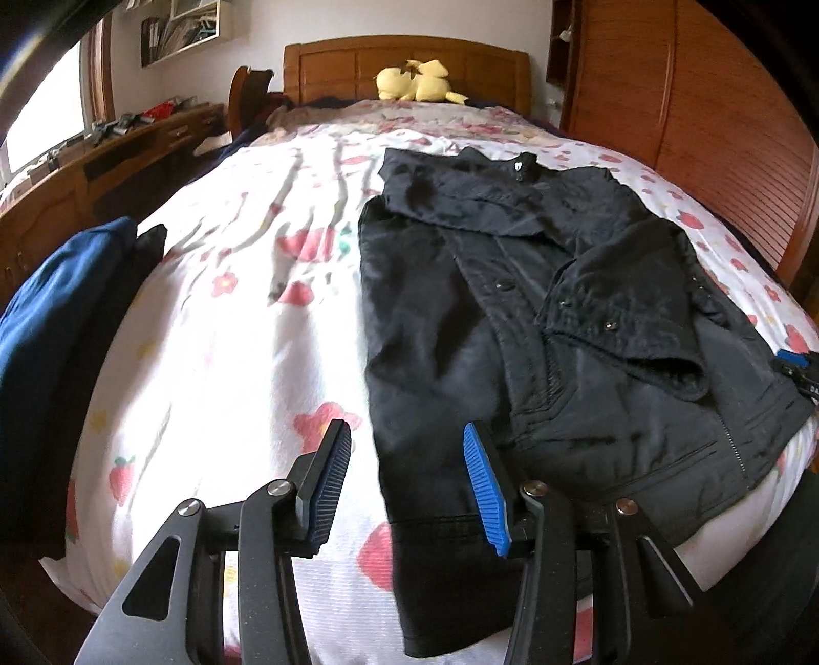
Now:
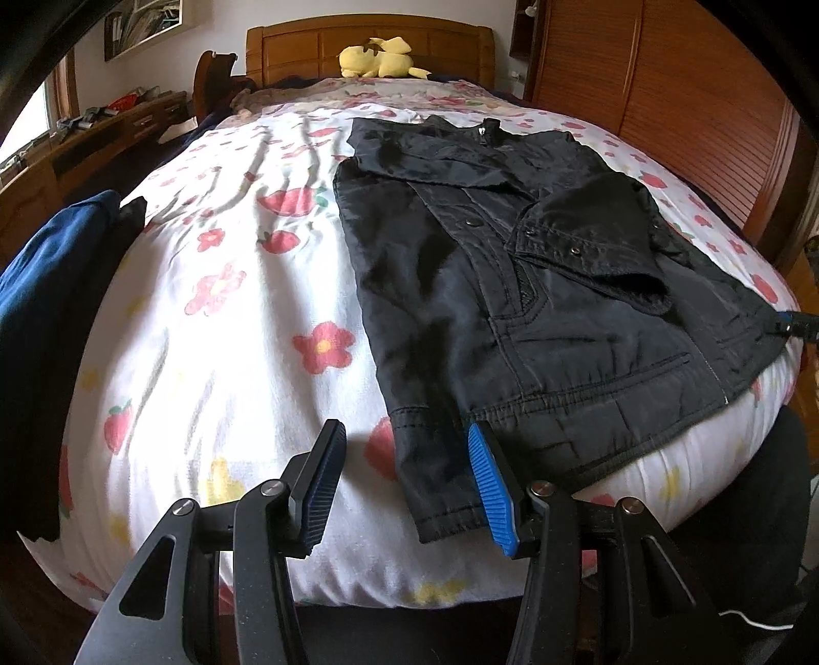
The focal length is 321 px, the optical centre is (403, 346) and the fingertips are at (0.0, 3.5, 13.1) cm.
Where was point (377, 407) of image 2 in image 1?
[376, 511]
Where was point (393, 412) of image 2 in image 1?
[391, 522]
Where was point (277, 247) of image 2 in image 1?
[292, 299]
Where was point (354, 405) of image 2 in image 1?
[353, 505]
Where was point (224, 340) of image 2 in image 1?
[227, 409]
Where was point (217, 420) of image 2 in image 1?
[215, 497]
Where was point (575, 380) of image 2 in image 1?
[592, 486]
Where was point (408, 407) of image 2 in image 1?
[408, 520]
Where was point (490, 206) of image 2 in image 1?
[522, 262]
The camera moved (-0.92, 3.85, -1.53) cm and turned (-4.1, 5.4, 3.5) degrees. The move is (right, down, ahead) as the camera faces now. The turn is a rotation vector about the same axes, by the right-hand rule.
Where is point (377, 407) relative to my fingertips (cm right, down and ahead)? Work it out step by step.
Same point in image 1: (376, 511)
Lens distortion: too large to triangulate
Depth ~ 15.7 cm
Right of the camera = (x - centre x) * depth / focal length = (377 - 403) * 15.7 / 321 = -1.3 cm
Down from the camera = (y - centre y) * depth / focal length = (407 - 346) * 15.7 / 321 = 3.0 cm
Offset = (right, down, depth) - fingertips = (-1.3, 3.0, 15.7) - (0.0, 3.5, 13.1) = (-1.3, -0.5, 2.6) cm
Between the fingers? no
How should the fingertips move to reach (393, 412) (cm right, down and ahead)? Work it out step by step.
Same point in image 1: (391, 522)
Lens distortion: too large to triangulate
Depth ~ 14.4 cm
Right of the camera = (x - centre x) * depth / focal length = (393 - 403) * 14.4 / 321 = -0.4 cm
Down from the camera = (y - centre y) * depth / focal length = (412 - 346) * 14.4 / 321 = 3.0 cm
Offset = (right, down, depth) - fingertips = (-0.4, 3.0, 14.4) - (0.0, 3.5, 13.1) = (-0.4, -0.5, 1.3) cm
Between the fingers? maybe
